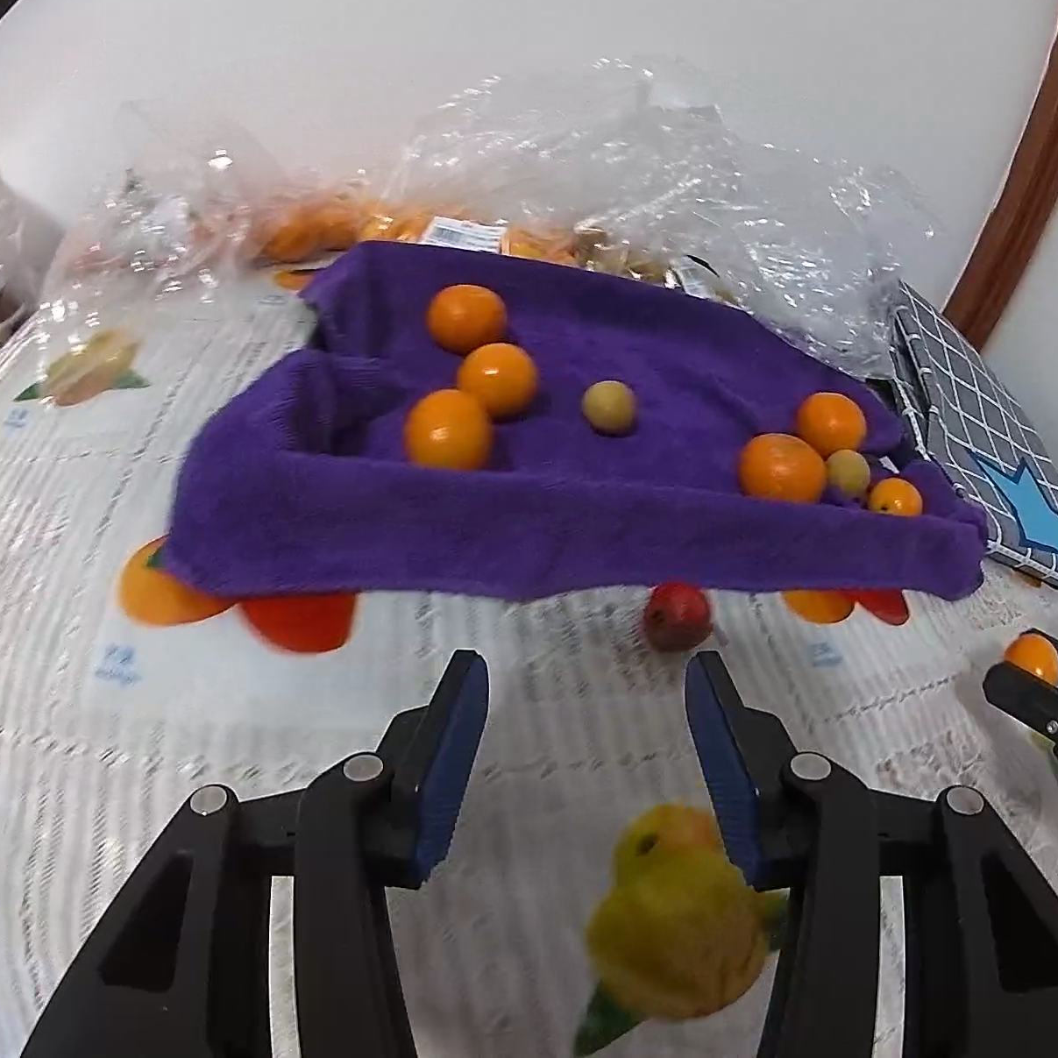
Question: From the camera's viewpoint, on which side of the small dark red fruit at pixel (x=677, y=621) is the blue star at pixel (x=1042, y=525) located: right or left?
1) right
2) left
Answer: 1) right

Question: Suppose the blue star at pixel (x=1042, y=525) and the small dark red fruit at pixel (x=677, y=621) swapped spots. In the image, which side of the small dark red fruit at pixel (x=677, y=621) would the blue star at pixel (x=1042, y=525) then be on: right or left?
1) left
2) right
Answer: 1) left

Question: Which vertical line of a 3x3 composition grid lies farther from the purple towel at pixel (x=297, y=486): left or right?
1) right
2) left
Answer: 1) right

